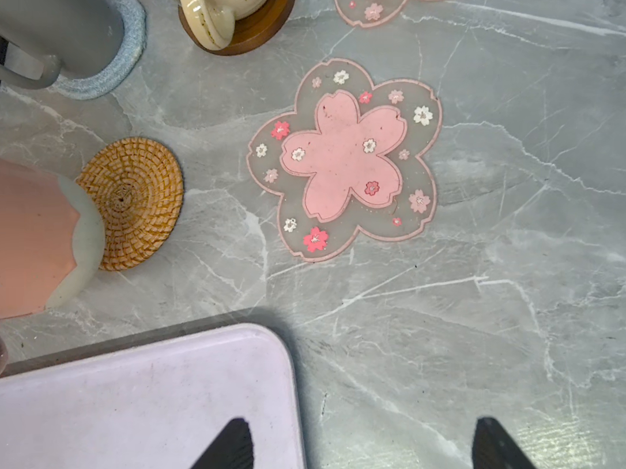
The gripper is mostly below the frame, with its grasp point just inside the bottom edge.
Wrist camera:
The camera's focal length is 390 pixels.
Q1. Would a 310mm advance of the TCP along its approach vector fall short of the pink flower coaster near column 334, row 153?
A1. Nope

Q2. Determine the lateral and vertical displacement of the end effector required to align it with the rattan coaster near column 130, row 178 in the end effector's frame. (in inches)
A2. Left 7.8in, down 1.1in

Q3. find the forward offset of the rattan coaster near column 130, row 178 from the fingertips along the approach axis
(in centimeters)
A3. 24.2cm

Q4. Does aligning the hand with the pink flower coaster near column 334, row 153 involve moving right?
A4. Nope

